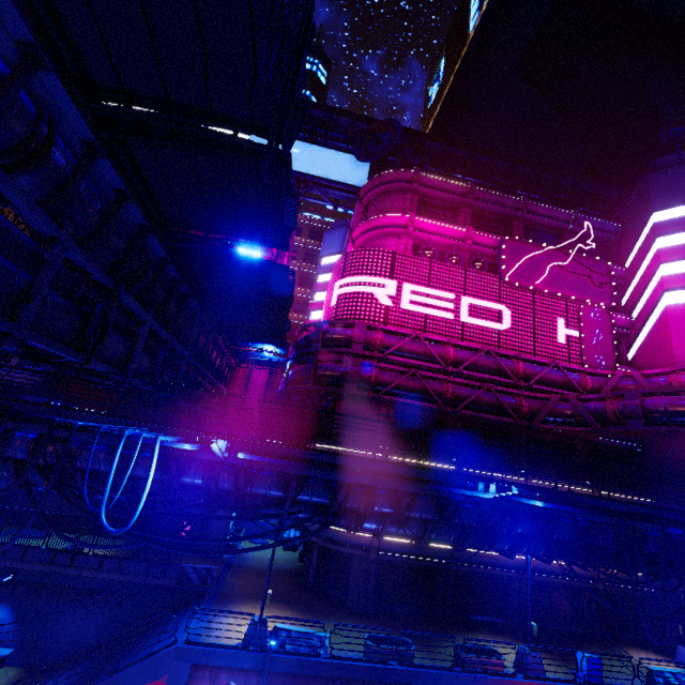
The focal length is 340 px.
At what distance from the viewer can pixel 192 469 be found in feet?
34.6

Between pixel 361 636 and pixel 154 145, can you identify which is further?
pixel 361 636

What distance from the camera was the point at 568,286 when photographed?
27547 millimetres

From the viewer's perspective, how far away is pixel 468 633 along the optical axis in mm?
19844

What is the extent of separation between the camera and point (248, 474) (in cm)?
1076

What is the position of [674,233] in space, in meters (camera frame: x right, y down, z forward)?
(26.97, -8.82, 27.80)

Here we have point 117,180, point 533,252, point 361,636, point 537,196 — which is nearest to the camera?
point 117,180

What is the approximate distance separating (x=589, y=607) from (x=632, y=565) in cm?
1437

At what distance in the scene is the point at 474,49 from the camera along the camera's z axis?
172 feet

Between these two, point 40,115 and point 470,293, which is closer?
point 40,115

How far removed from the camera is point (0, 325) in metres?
6.29

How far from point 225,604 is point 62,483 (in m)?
12.8

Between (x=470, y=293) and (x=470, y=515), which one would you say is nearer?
(x=470, y=515)

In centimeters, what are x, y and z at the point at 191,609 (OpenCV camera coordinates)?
(-800, 1411, 1809)

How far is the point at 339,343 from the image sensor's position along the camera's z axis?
22.6 m

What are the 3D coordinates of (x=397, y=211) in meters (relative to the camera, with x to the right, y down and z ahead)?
(4.73, -11.24, 29.36)

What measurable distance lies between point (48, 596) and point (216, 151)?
24634 mm

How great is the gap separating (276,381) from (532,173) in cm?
3718

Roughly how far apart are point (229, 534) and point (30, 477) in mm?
23362

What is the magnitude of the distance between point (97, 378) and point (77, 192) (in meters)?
5.69

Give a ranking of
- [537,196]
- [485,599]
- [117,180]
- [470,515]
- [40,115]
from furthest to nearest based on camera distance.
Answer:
[537,196] > [485,599] > [470,515] > [117,180] > [40,115]

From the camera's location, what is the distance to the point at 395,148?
32.2 meters

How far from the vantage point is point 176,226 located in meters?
11.2
